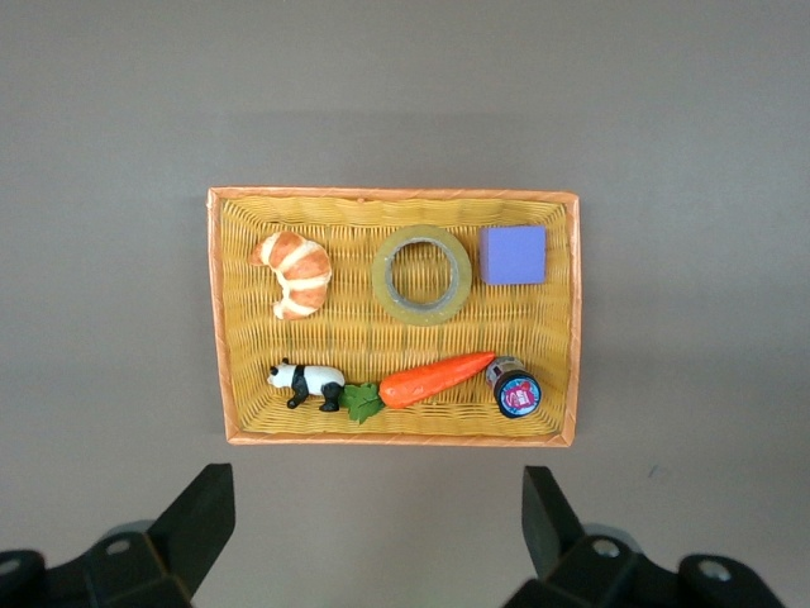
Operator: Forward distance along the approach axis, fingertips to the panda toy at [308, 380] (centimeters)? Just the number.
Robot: 40.6
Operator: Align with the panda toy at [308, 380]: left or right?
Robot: left
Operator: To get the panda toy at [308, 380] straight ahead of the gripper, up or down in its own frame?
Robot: down
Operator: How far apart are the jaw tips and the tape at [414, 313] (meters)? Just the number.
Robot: 0.392
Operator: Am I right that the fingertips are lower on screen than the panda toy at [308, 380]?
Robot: yes
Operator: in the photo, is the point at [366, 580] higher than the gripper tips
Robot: no
